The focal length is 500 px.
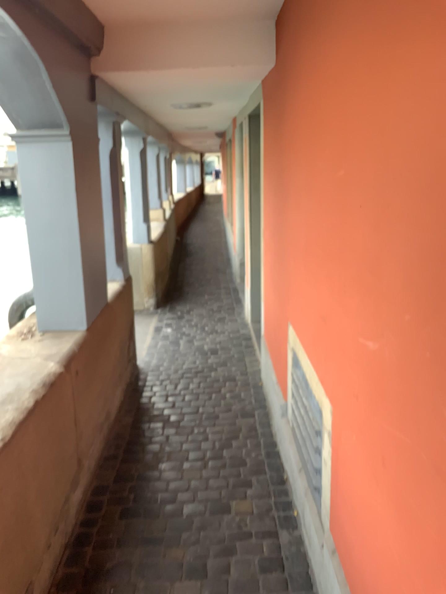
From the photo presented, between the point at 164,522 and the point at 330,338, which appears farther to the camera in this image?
the point at 164,522

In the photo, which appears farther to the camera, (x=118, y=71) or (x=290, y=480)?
(x=118, y=71)

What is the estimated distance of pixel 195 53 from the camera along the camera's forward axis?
8.59 ft

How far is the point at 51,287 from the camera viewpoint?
2.50 meters

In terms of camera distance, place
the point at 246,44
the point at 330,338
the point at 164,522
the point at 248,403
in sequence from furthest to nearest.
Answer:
1. the point at 248,403
2. the point at 246,44
3. the point at 164,522
4. the point at 330,338

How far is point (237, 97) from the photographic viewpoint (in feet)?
12.7

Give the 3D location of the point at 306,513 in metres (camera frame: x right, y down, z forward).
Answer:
(0.36, 0.94, 2.10)

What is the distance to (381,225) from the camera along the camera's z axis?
1075mm

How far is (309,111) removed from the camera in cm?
181

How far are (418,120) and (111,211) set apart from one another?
2.77 metres

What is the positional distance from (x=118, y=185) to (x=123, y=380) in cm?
134

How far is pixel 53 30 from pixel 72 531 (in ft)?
6.74

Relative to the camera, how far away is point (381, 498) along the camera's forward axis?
1125 mm

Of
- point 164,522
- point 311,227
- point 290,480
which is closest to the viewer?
point 311,227

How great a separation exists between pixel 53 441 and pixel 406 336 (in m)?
1.47

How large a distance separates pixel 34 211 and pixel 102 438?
1.26m

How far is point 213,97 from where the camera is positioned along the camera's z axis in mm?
3846

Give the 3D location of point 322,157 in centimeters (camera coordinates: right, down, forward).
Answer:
(33, -43, 162)

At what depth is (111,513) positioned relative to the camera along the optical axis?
2.25 metres

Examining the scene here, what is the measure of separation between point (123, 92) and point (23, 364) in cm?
196

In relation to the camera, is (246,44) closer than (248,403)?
Yes

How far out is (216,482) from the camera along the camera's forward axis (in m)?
2.44

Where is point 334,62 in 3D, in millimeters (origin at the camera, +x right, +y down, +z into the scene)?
(325, -658, 1439)
